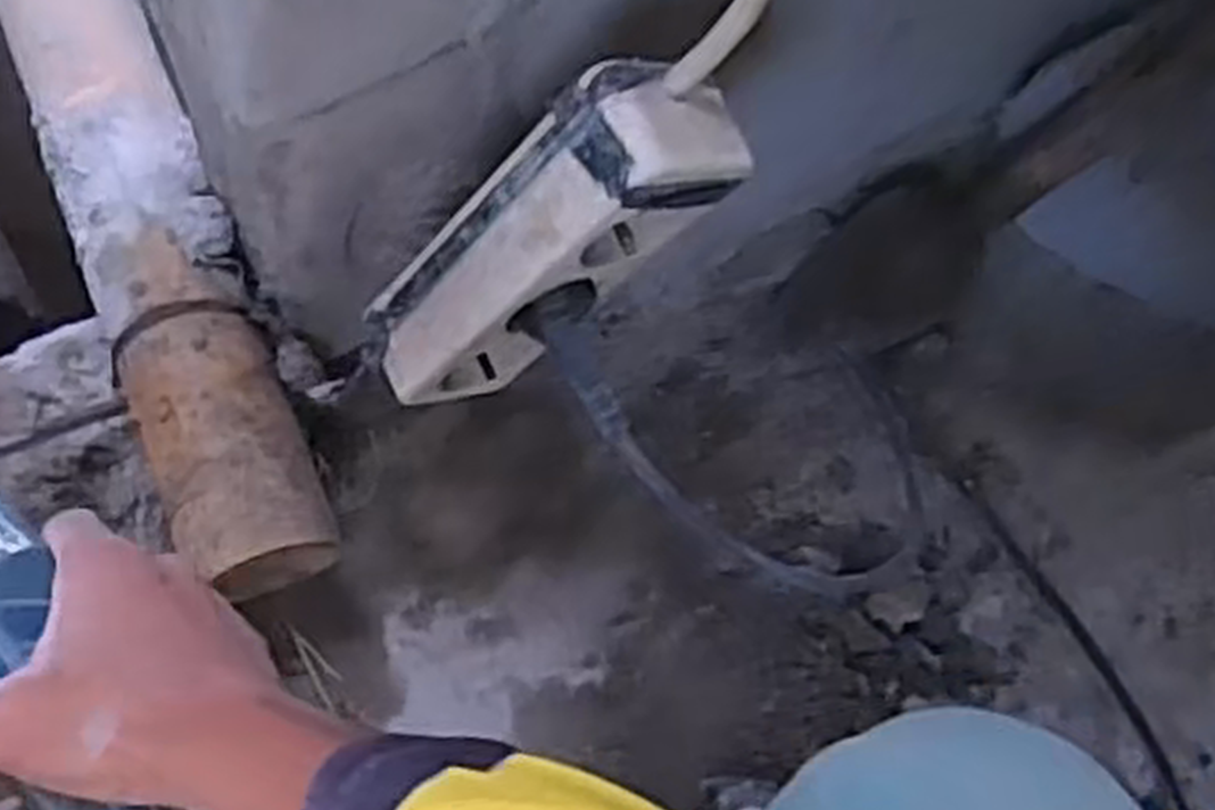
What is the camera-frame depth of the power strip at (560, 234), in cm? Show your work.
Edge pixels: (383, 377), (715, 89)
Actual size across the line of sight ~ 15.7 cm
Size in pixels = sqrt((715 - 383)**2 + (377 - 89)**2) = 440 px
Focal length ~ 1400 px
Depth = focal length * actual size / size in pixels = 1400 * 15.7 / 440 = 50.0 cm
